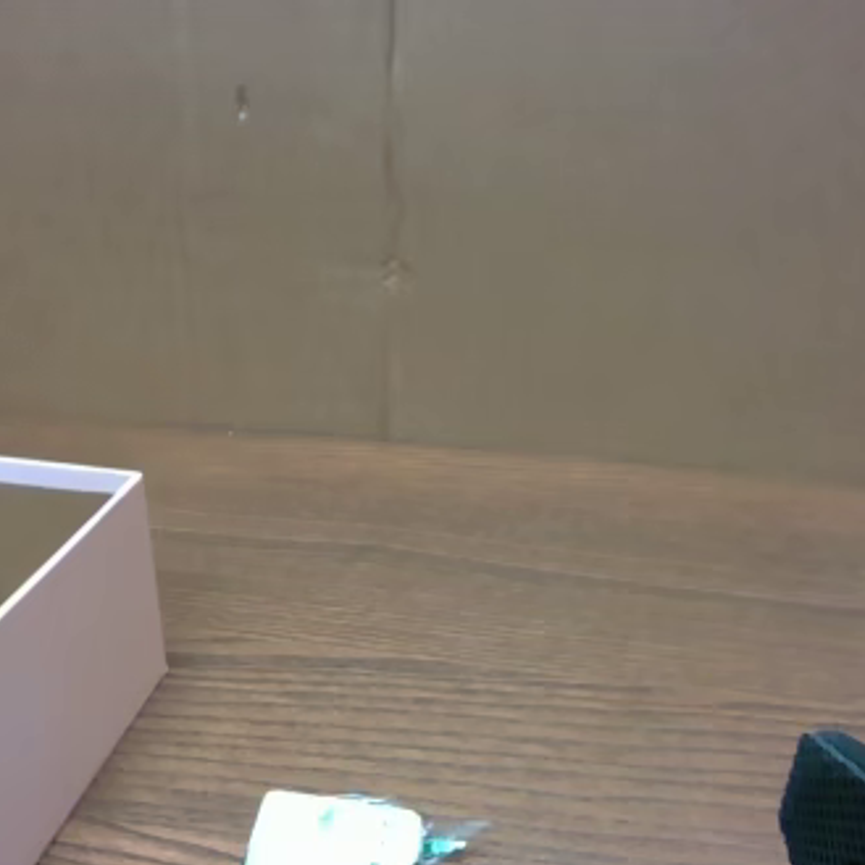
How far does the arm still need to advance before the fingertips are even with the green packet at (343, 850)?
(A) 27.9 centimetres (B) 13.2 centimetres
B

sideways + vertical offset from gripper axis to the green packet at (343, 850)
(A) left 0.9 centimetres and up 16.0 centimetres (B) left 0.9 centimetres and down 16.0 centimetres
B

